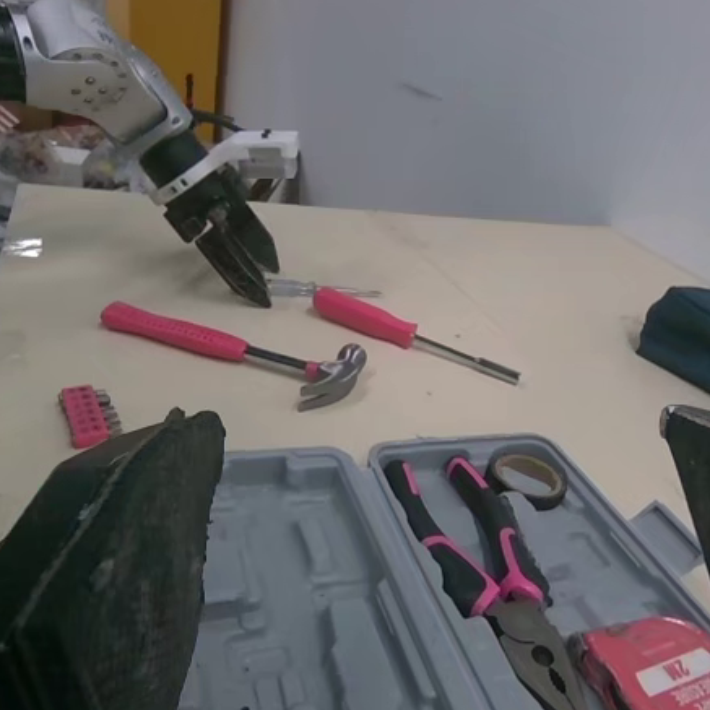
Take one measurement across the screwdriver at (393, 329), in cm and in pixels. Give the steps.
Actual size ≈ 17.1 cm
Endpoints: (313, 297), (518, 379)
Size in the image = √((518 - 313)² + (379 - 297)²) = 221 px
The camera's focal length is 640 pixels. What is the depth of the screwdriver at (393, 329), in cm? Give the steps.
Distance = focal length · actual size / size in the image = 640 · 17.1 / 221 = 49.5 cm
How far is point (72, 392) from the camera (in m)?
0.354
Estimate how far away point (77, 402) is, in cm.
34.6
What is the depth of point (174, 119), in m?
0.453
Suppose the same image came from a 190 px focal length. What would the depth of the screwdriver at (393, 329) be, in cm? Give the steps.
Distance = focal length · actual size / size in the image = 190 · 17.1 / 221 = 14.7 cm
